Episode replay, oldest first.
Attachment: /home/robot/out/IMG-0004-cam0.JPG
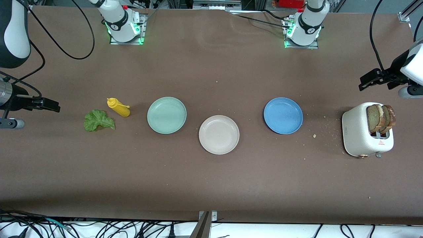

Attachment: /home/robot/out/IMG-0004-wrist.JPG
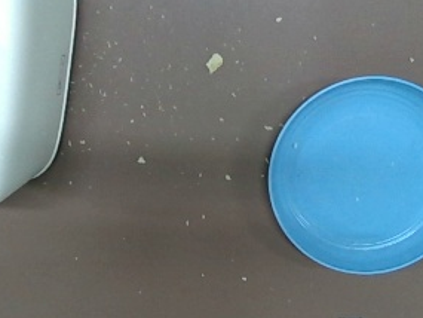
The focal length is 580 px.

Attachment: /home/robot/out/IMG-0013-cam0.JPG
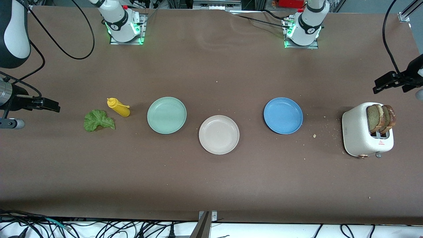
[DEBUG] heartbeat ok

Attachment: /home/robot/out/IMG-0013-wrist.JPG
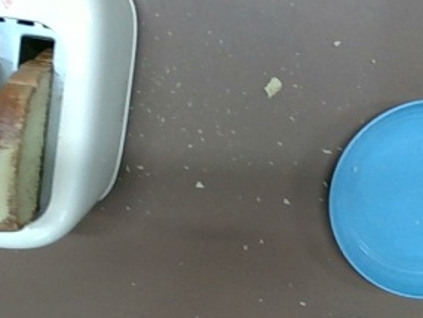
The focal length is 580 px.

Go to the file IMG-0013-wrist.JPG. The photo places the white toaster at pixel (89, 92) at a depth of sixteen inches.
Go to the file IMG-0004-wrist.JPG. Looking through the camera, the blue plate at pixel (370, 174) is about twenty-three inches away.
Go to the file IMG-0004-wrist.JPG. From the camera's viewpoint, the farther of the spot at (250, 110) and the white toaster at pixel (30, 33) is the spot at (250, 110).
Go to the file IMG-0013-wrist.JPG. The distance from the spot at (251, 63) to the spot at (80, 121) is eight inches.
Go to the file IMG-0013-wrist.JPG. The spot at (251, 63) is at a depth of twenty-two inches.
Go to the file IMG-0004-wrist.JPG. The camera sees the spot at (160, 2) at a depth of twenty-one inches.
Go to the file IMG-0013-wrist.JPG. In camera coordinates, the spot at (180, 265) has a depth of twenty-four inches.
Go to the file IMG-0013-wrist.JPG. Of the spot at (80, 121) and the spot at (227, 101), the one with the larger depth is the spot at (227, 101).
